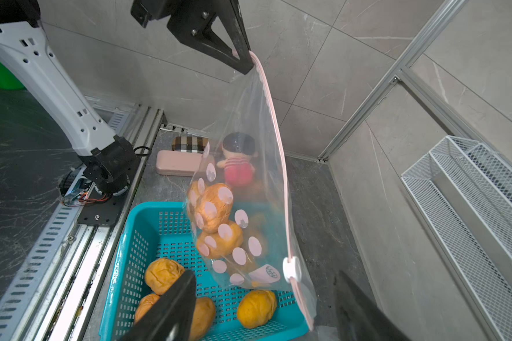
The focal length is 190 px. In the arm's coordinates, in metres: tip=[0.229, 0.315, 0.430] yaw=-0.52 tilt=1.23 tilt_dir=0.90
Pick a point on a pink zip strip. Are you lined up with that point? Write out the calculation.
Pink zip strip: at (275, 128)
Where the gripper would land if it went straight down: (182, 337)
Error right in the image: about 0.000 m
Error up in the image: about 0.098 m
Image right, in the arm's axes = (cos(yaw), sin(yaw)) = (cos(-0.52), sin(-0.52)) = (0.868, -0.497)
Image up, in the arm's axes = (-sin(yaw), cos(yaw)) = (0.497, 0.868)
Move = error right * image right + error up * image up = 0.000 * (0.868, -0.497) + 0.098 * (0.497, 0.868) = (0.049, 0.085) m
New position = tip + move = (0.229, 0.315) + (0.049, 0.085) = (0.278, 0.400) m
Length of the move = sqrt(0.049^2 + 0.085^2) = 0.098 m
Lined up (within 0.02 m)? 0.098 >= 0.02, so no
